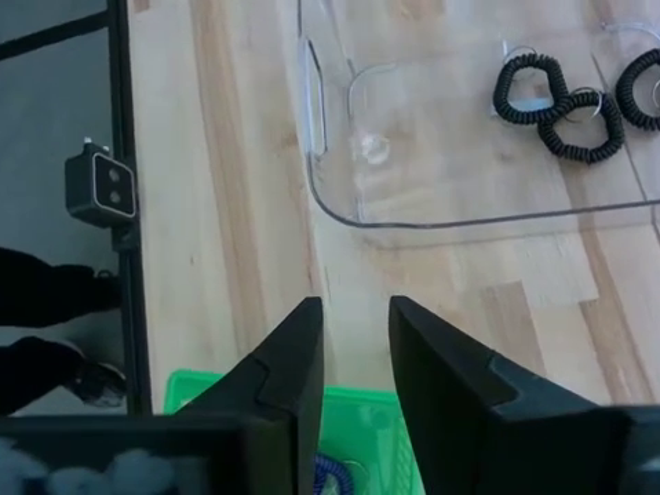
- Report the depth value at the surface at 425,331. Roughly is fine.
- It's about 3 inches away.
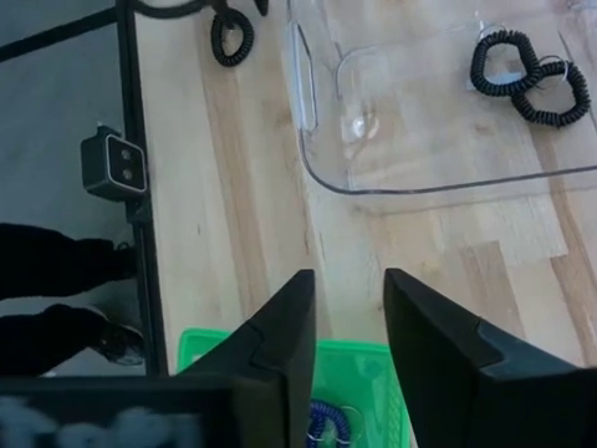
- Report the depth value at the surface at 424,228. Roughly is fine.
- It's about 12 inches away.
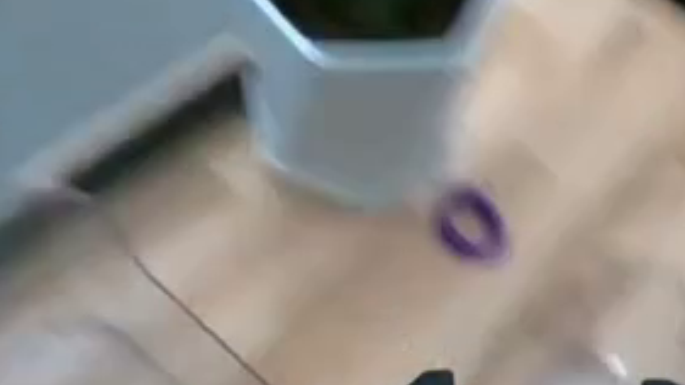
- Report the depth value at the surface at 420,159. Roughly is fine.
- It's about 19 inches away.
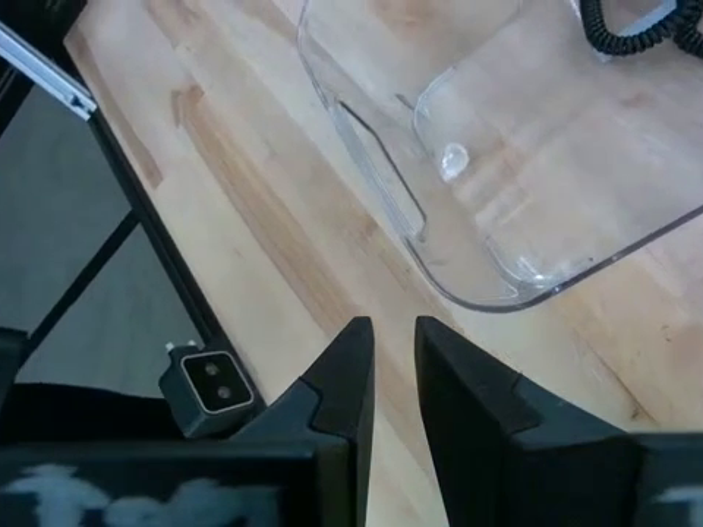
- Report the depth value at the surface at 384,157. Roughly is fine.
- It's about 12 inches away.
